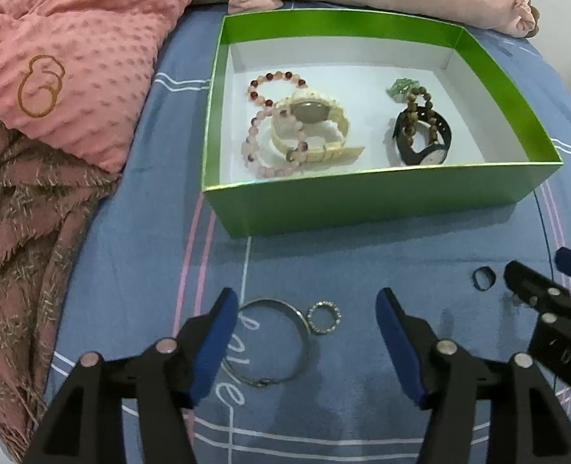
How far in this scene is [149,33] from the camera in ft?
0.834

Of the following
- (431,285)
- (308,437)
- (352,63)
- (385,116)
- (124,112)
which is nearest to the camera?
(308,437)

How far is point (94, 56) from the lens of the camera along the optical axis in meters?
0.176

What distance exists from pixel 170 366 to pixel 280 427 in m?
0.126

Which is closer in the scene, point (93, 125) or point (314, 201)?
point (314, 201)

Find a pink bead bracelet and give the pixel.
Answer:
(259, 141)

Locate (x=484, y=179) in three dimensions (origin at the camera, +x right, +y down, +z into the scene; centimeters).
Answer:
(13.6, -3.5, 15.3)

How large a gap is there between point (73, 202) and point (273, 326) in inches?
7.80

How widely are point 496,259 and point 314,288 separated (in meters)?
0.160

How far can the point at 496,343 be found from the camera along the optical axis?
0.161m

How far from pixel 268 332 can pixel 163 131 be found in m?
0.210

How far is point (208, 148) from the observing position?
0.491ft

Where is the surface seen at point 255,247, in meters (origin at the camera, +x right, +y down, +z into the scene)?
(-0.022, 0.011, 0.200)

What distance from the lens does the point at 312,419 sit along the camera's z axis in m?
0.154

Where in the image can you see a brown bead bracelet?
(419,110)

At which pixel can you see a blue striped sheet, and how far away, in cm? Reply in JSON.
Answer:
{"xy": [350, 259], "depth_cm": 19.4}

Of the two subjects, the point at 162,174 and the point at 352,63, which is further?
the point at 352,63

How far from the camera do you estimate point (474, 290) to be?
0.179 m

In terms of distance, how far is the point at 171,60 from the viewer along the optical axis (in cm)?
28.3

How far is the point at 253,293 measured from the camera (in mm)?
188
